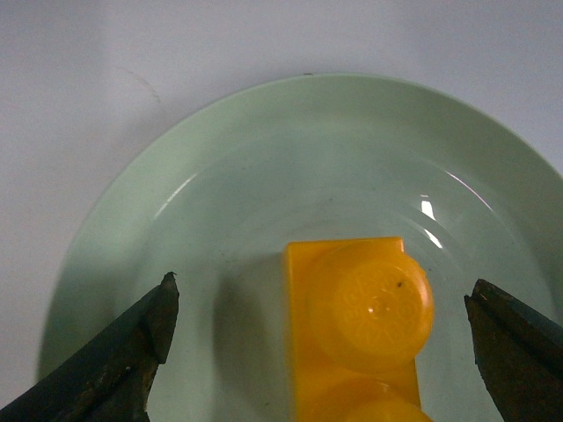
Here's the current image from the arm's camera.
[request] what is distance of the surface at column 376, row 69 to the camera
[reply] 6.0 in
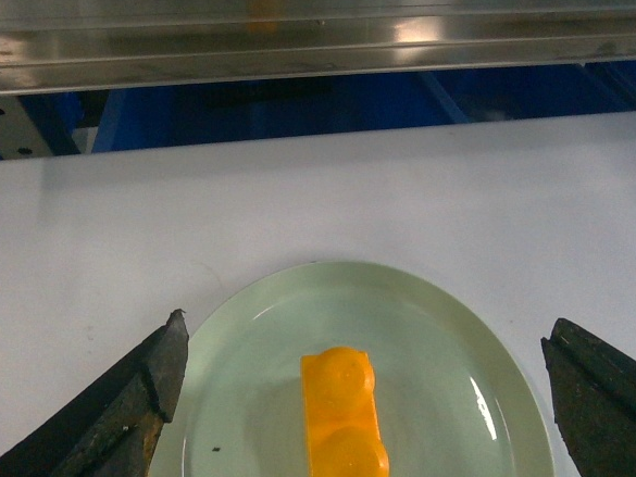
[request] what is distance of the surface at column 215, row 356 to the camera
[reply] 9.0 in
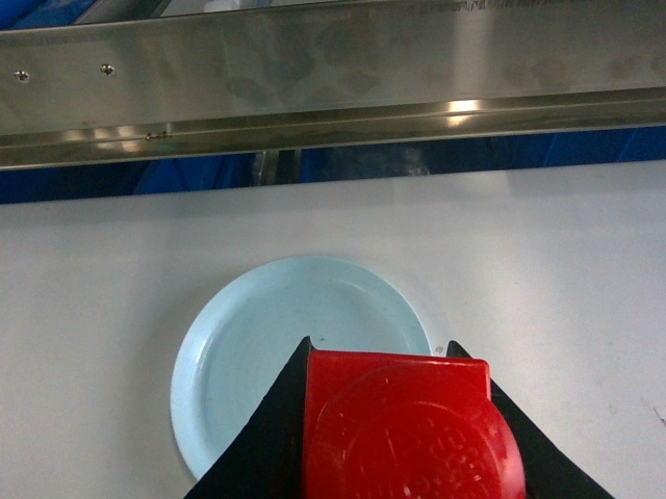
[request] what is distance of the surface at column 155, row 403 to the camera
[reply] 12.0 in
